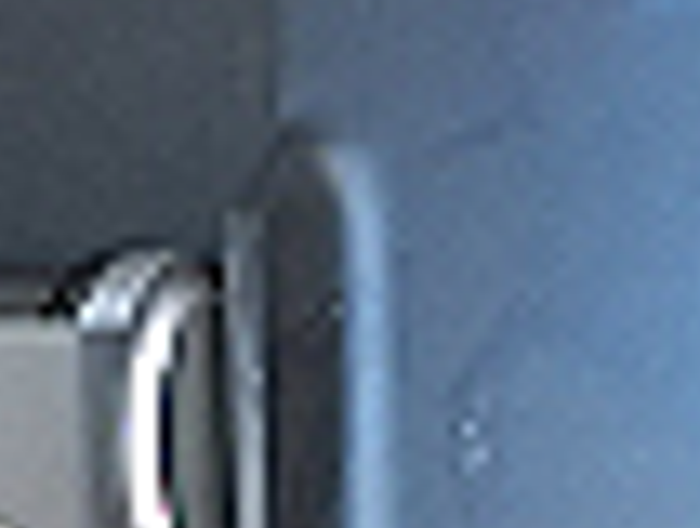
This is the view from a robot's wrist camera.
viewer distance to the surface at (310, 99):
463 millimetres
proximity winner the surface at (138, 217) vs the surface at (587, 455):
the surface at (587, 455)
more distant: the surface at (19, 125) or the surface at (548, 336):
the surface at (19, 125)
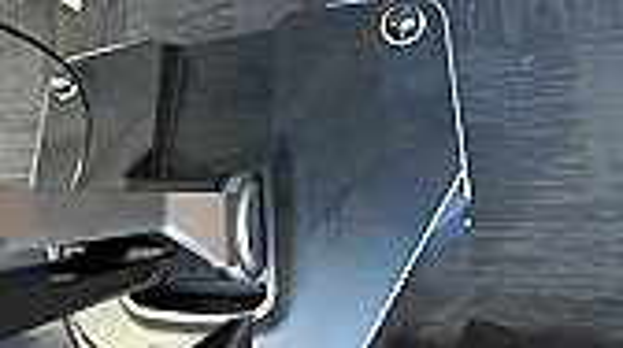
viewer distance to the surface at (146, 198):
237 millimetres
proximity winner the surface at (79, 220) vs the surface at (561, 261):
the surface at (79, 220)
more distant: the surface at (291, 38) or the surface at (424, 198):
the surface at (291, 38)
